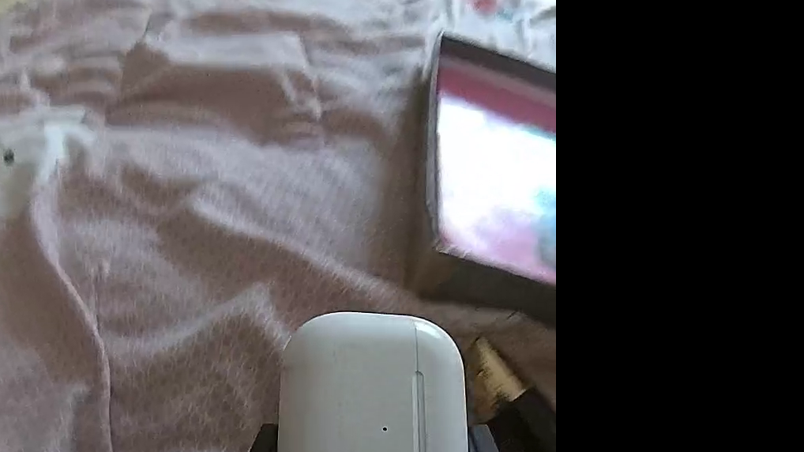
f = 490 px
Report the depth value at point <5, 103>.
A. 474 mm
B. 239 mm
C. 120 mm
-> B
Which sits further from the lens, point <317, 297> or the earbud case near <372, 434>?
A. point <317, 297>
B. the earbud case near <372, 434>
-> A
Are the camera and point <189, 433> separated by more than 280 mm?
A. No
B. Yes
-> A
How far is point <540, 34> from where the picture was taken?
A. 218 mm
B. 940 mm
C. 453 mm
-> C
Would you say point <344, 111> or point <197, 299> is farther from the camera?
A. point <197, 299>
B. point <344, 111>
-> B
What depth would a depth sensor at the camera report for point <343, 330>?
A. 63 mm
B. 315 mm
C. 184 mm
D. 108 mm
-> D
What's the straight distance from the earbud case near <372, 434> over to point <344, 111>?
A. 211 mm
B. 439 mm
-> A
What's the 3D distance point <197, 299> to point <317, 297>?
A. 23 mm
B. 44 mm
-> B
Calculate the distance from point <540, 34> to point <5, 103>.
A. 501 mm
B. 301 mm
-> A
